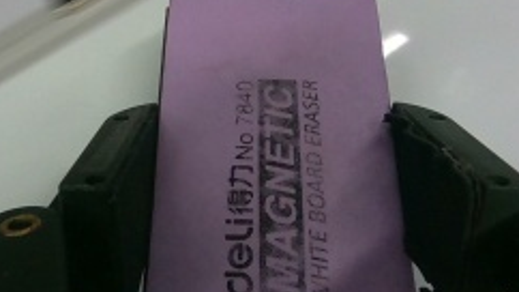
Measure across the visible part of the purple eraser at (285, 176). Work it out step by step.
Actual size ~ 4.4 cm
Edges: (157, 176), (395, 176)
Size in the image = 395 - 157 = 238 px
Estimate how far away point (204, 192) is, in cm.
8.4
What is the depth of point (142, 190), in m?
0.079
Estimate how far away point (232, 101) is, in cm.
9.2
